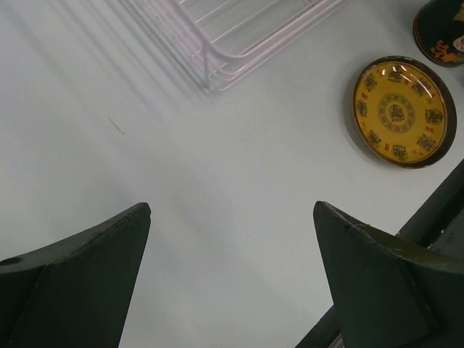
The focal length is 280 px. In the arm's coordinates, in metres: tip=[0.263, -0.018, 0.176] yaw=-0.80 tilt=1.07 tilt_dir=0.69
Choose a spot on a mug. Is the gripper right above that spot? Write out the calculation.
Mug: at (438, 22)
Going straight down, the gripper lands at: (210, 219)
Offset right in the picture ~ 0.292 m
Offset up in the picture ~ 0.253 m
Picture right, in the arm's axes = (cos(yaw), sin(yaw)) = (cos(-0.80), sin(-0.80)) = (0.697, -0.717)
Picture up, in the arm's axes = (-sin(yaw), cos(yaw)) = (0.717, 0.697)
Move = offset right * picture right + offset up * picture up = 0.292 * (0.697, -0.717) + 0.253 * (0.717, 0.697) = (0.385, -0.033) m
Target = tip + move = (0.263, -0.018) + (0.385, -0.033) = (0.648, -0.051) m
Distance to move = sqrt(0.385**2 + (-0.033)**2) = 0.386 m
Lined up (within 0.02 m)? 0.386 >= 0.02, so no
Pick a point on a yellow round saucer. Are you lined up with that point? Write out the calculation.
Yellow round saucer: at (403, 104)
Going straight down, the gripper lands at: (210, 219)
Offset right in the picture ~ 0.257 m
Offset up in the picture ~ 0.152 m
Picture right, in the arm's axes = (cos(yaw), sin(yaw)) = (cos(-0.80), sin(-0.80)) = (0.697, -0.717)
Picture up, in the arm's axes = (-sin(yaw), cos(yaw)) = (0.717, 0.697)
Move = offset right * picture right + offset up * picture up = 0.257 * (0.697, -0.717) + 0.152 * (0.717, 0.697) = (0.288, -0.078) m
Target = tip + move = (0.263, -0.018) + (0.288, -0.078) = (0.551, -0.096) m
Distance to move = sqrt(0.288**2 + (-0.078)**2) = 0.298 m
Lined up (within 0.02 m)? 0.298 >= 0.02, so no
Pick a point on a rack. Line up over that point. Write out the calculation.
Rack: at (225, 38)
Going straight down, the gripper lands at: (210, 219)
Offset right in the picture ~ 0.016 m
Offset up in the picture ~ 0.223 m
Picture right, in the arm's axes = (cos(yaw), sin(yaw)) = (cos(-0.80), sin(-0.80)) = (0.697, -0.717)
Picture up, in the arm's axes = (-sin(yaw), cos(yaw)) = (0.717, 0.697)
Move = offset right * picture right + offset up * picture up = 0.016 * (0.697, -0.717) + 0.223 * (0.717, 0.697) = (0.171, 0.144) m
Target = tip + move = (0.263, -0.018) + (0.171, 0.144) = (0.434, 0.126) m
Distance to move = sqrt(0.171**2 + 0.144**2) = 0.224 m
Lined up already (within 0.02 m)? 0.224 >= 0.02, so no
